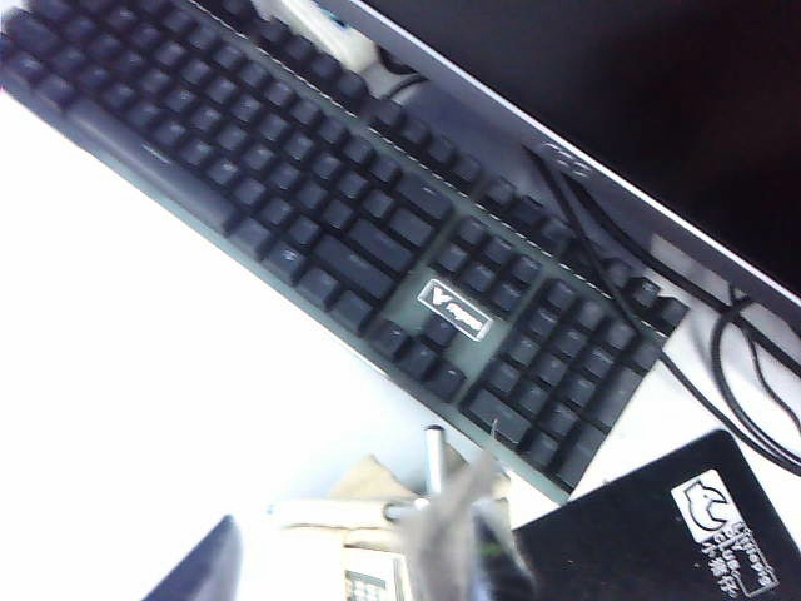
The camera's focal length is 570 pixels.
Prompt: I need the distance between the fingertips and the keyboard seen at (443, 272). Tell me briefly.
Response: The keyboard seen at (443, 272) is 242 mm away.

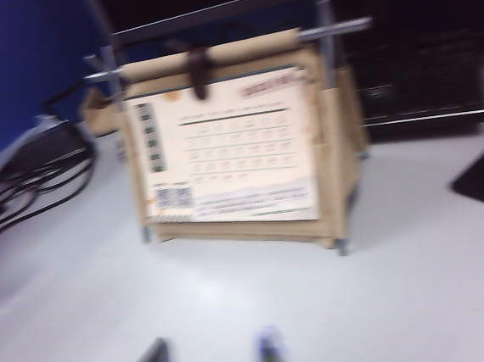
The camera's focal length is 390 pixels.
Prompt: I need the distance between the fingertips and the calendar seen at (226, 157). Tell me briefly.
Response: The calendar seen at (226, 157) is 225 mm away.

